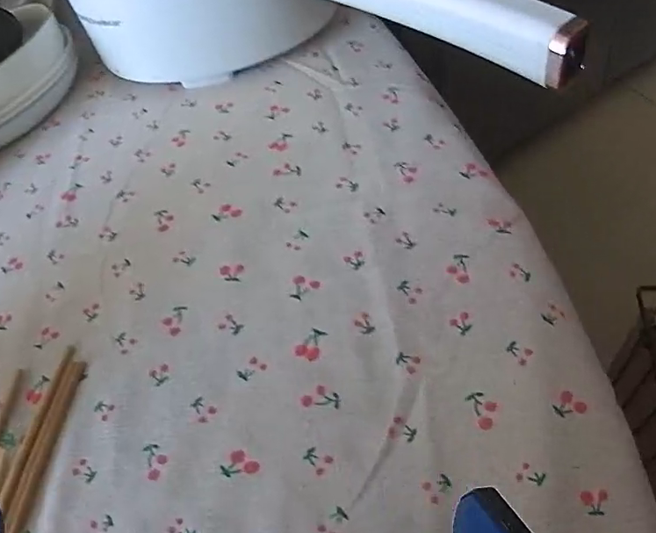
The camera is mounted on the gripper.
**camera to point [414, 464] longer than camera to point [200, 198]? (Y/N)**
N

**From the camera's point of view, is point [26, 110] or point [189, 286] farther away?**
point [26, 110]

**Give the range difference of point [110, 120] relative to point [563, 48]. No need to be exact. Say it as you would aloud.**
seventeen centimetres

**Q: distance between point [472, 172] and point [563, 48]? No need to be exact. Say it as you would aloud.**
eleven centimetres

**Tell me the distance between the camera and point [472, 172]. No need to be exact. Say it as you would aloud.**
thirty-two centimetres

**Point [26, 110] and point [189, 286]: distance? No need to be exact. Say it as you would aloud.**
twenty-four centimetres

**For the log: distance between point [414, 464] and point [110, 120]? No need to be exact. Say it as you would aloud.**
thirty-four centimetres

